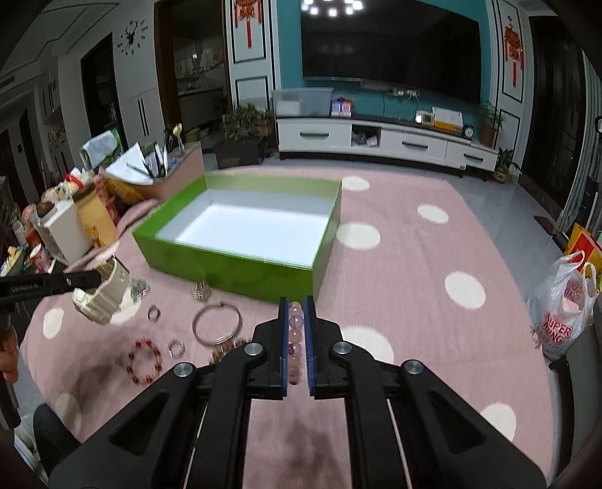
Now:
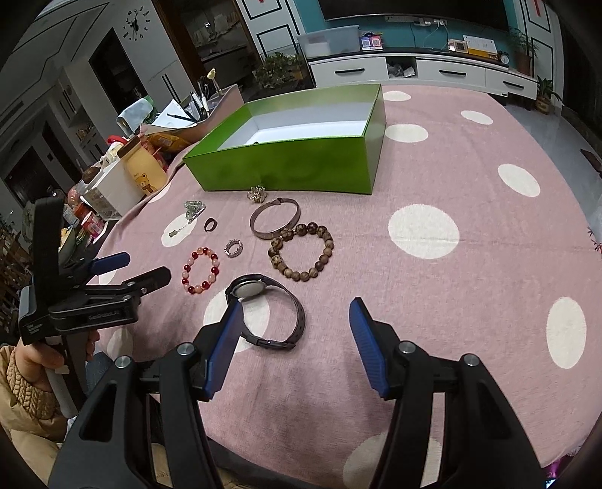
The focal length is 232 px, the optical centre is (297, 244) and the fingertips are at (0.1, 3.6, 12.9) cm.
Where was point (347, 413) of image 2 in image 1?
out of view
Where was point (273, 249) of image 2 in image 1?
[214, 361]
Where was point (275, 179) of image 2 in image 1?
[219, 279]
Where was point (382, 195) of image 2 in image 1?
[323, 315]
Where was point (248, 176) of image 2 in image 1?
[192, 269]
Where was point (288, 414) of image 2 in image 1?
out of view
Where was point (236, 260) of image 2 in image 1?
[177, 361]
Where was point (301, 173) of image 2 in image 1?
[246, 277]
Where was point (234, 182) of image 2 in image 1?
[180, 269]
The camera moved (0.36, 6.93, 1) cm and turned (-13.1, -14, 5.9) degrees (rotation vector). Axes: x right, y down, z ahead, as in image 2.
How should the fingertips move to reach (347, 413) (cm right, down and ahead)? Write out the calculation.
In image 1: out of view, so can't triangulate
Estimated depth ≈ 12.8 cm
Right of the camera ≈ 3.5 cm
Down from the camera ≈ 11.9 cm
Offset = (right, down, depth) - fingertips = (3.5, 11.9, 12.8) - (0.1, 3.6, 12.9) = (3.4, 8.3, -0.1) cm
Would the fingertips close on that exact spot? no
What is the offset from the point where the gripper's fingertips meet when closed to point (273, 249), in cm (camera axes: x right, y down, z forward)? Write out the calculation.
In image 1: (214, 361)
Lens distortion: too large to triangulate
Estimated depth ≈ 23.0 cm
Right of the camera = (x - centre x) × depth / focal length = (273 - 297) × 23.0 / 232 = -2.4 cm
Down from the camera = (y - centre y) × depth / focal length = (249 - 244) × 23.0 / 232 = 0.5 cm
Offset = (right, down, depth) - fingertips = (-2.4, 0.5, 23.0) - (0.1, 3.6, 12.9) = (-2.5, -3.1, 10.1) cm
Would the fingertips close on that exact spot? no
